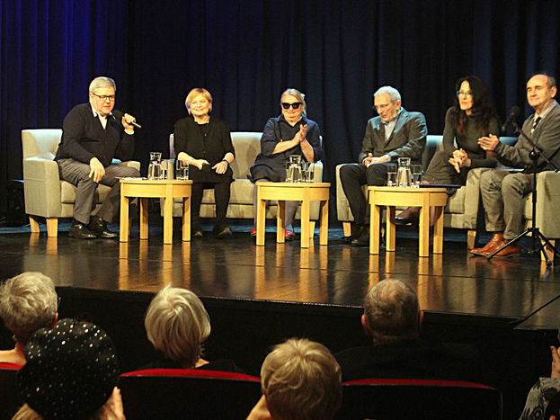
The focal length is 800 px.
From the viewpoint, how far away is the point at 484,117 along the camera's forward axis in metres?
5.94

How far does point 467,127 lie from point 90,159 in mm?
2911

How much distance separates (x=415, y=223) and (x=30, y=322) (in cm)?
430

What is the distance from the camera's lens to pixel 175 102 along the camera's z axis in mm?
8714

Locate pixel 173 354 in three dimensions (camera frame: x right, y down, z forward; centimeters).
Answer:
(-30, 40, 222)

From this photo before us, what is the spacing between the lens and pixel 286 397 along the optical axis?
5.07ft

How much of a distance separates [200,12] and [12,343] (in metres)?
5.63

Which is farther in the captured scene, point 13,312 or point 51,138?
point 51,138

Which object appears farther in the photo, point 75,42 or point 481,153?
point 75,42

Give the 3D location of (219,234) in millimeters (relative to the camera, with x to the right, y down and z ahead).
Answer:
(-491, 198, 6510)

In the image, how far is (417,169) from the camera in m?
5.48

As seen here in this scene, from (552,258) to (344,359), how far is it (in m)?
3.36

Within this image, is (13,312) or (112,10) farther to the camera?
(112,10)

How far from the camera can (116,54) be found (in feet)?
28.2

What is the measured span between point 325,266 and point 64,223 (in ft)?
13.1

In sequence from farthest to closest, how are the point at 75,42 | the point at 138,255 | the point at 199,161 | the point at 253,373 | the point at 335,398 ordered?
the point at 75,42, the point at 199,161, the point at 138,255, the point at 253,373, the point at 335,398

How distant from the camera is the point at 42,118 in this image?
807cm

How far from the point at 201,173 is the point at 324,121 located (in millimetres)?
2140

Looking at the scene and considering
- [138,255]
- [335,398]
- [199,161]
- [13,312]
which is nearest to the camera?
[335,398]

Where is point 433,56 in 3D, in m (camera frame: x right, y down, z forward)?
(1.48, -1.48, 7.75)

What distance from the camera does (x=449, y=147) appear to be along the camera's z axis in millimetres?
6074

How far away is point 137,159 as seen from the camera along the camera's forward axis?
342 inches

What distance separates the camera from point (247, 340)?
3.48 metres
